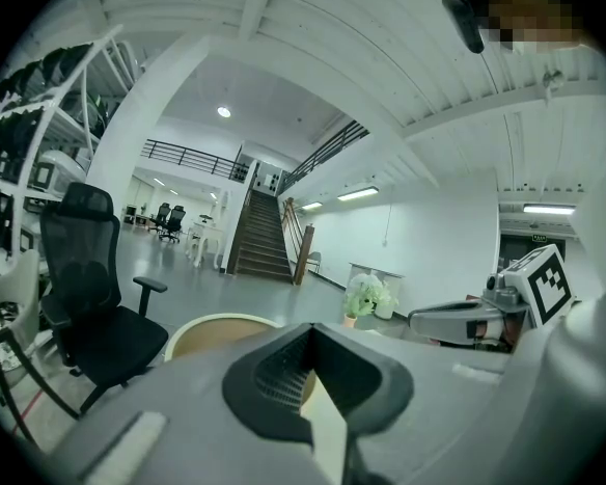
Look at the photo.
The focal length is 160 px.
[INFO] 3D dist the container at (205,331) to the spot at (178,274) (metres): 2.40
[INFO] more distant: the spot at (263,158) or the container at (205,331): spot at (263,158)
[INFO] depth reading for the spot at (178,274) (metres): 1.90
[INFO] distance between the spot at (326,150) and the spot at (348,172) (metres): 1.25
